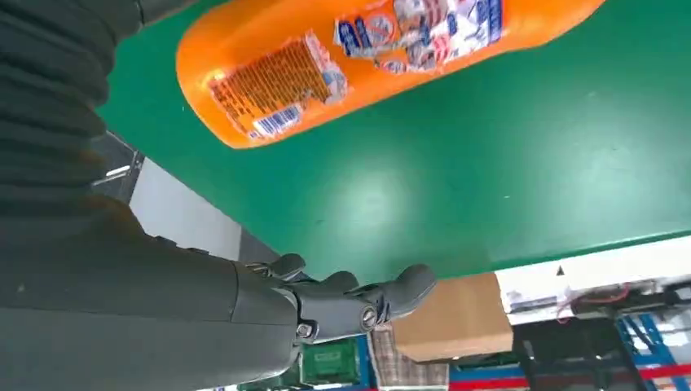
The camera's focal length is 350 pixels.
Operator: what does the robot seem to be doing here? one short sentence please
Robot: it seems to be reaching toward an item on the green table, maybe to pick it up.
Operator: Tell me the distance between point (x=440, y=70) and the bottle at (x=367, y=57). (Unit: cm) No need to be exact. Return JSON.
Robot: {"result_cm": 4}
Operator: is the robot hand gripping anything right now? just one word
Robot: no
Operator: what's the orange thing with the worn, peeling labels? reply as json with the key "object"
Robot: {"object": "bottle"}
